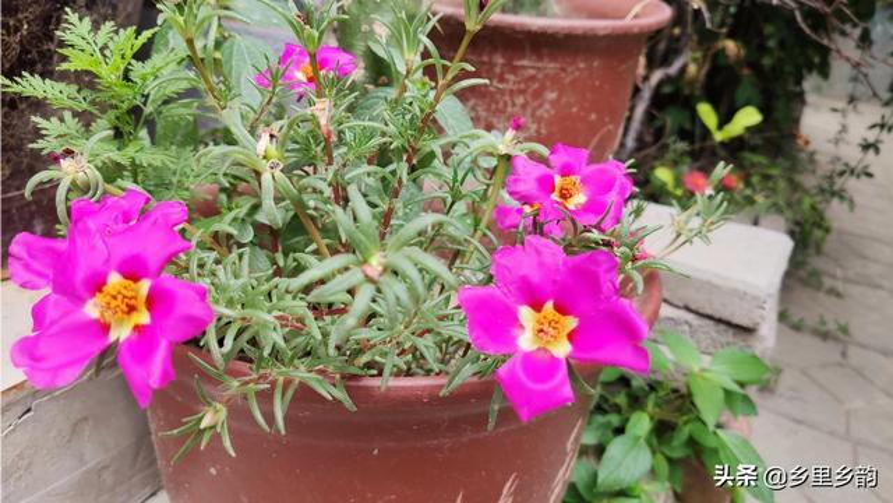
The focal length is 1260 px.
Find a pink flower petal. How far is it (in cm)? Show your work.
Pixel: (59, 343)
Edges: (28, 380), (85, 313)
Apparent size = sqrt((85 - 28)**2 + (380 - 313)**2) = 88 px
True size ~ 2.4 cm
Distance = focal length * true size / apparent size = 1260 * 2.4 / 88 = 34.4 cm
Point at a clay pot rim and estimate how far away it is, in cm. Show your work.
Pixel: (441, 380)
Edges: (177, 351), (655, 317)
Apparent size = sqrt((655 - 177)**2 + (351 - 317)**2) = 479 px
True size ~ 15.7 cm
Distance = focal length * true size / apparent size = 1260 * 15.7 / 479 = 41.3 cm
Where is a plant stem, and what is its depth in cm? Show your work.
Pixel: (426, 126)
Edges: (378, 235), (468, 31)
Apparent size = sqrt((468 - 378)**2 + (235 - 31)**2) = 223 px
True size ~ 7.4 cm
Distance = focal length * true size / apparent size = 1260 * 7.4 / 223 = 41.8 cm
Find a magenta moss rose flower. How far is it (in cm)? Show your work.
Pixel: (108, 294)
Edges: (43, 386), (172, 201)
Apparent size = sqrt((172 - 43)**2 + (386 - 201)**2) = 226 px
True size ~ 6.2 cm
Distance = focal length * true size / apparent size = 1260 * 6.2 / 226 = 34.6 cm
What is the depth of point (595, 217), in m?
0.420
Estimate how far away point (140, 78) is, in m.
0.439
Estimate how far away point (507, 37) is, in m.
0.615
